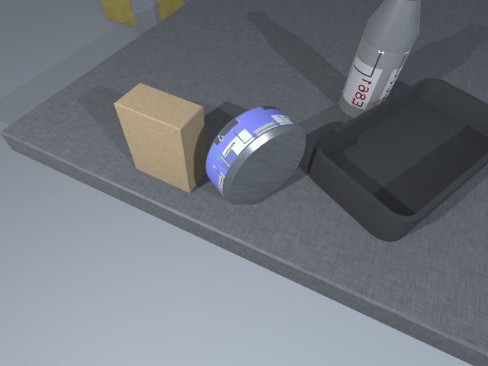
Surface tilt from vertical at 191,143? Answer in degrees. 0 deg.
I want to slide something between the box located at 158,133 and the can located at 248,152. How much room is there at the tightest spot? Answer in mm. 15 mm.
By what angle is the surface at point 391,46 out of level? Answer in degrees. 90 deg.
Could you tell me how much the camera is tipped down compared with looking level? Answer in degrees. 52 deg.
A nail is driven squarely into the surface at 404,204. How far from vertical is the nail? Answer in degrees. 0 deg.
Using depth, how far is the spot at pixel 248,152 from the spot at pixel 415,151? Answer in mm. 211 mm.
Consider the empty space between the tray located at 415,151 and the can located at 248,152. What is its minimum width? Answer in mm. 15 mm.
